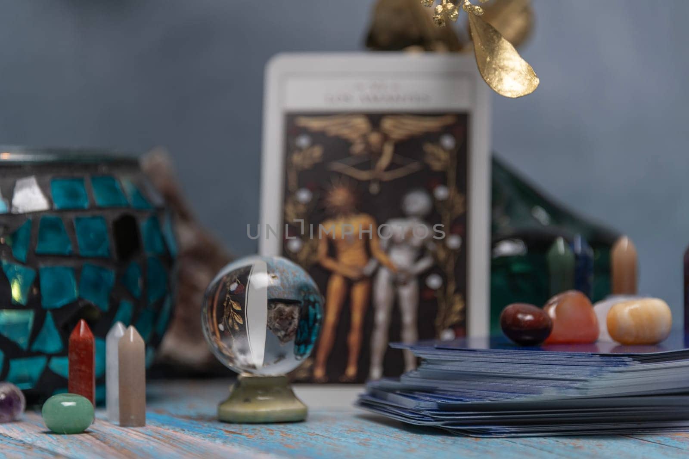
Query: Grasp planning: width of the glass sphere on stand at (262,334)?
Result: 31 mm.
